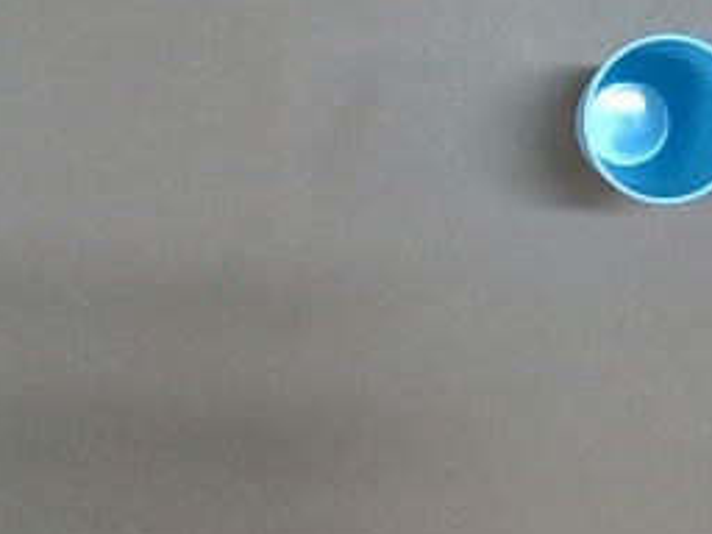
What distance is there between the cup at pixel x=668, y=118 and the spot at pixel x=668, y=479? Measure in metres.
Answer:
0.211 m
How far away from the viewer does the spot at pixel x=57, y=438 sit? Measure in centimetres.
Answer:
65.0 cm
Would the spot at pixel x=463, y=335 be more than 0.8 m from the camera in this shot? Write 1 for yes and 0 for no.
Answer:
0
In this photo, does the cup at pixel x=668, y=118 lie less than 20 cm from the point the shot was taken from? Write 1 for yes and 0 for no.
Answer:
0
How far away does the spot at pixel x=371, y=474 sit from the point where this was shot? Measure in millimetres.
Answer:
637 mm
